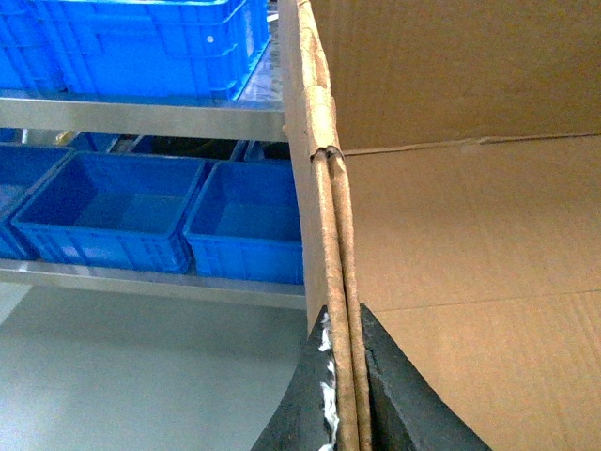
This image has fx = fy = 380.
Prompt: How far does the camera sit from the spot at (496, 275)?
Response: ~0.284 metres

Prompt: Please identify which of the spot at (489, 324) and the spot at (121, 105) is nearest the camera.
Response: the spot at (489, 324)

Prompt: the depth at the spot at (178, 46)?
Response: ~0.621 metres

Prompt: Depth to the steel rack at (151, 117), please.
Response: ~0.675 metres

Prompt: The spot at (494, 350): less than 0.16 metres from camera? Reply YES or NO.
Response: NO

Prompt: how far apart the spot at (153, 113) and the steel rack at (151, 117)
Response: ~0.013 metres

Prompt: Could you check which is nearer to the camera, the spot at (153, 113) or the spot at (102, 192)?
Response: the spot at (153, 113)

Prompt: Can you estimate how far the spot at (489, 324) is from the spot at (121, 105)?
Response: ~0.671 metres

